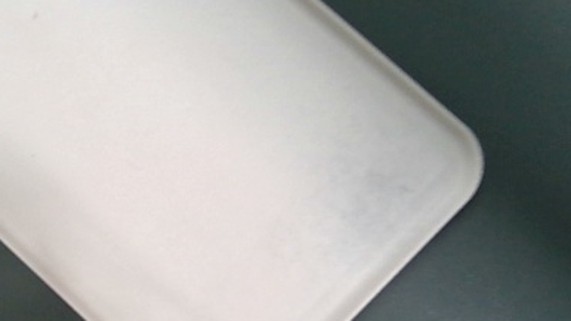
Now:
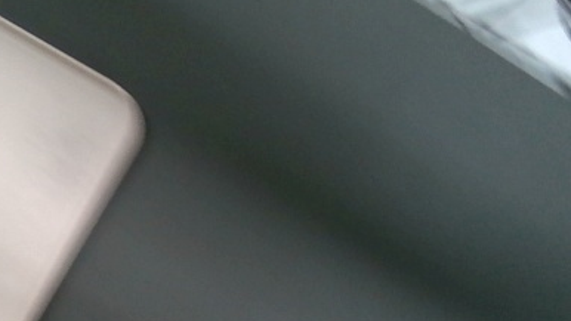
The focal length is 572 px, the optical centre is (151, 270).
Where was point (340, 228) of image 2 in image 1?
out of view
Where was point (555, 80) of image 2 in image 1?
out of view
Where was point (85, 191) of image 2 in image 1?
[380, 247]
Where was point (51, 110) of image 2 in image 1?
[363, 142]
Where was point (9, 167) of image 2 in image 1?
[295, 199]
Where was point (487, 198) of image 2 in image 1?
out of view
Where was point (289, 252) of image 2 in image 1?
out of view
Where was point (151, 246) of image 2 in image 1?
out of view
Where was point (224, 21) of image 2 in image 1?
out of view
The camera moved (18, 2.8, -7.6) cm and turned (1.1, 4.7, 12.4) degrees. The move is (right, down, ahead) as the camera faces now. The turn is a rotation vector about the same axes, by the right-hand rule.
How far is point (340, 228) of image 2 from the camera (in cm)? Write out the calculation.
Match in image 1: out of view, so can't triangulate
Depth by eye ≈ 48.5 cm
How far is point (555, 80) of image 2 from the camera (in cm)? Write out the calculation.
Match in image 1: out of view, so can't triangulate
Depth by eye ≈ 47.1 cm
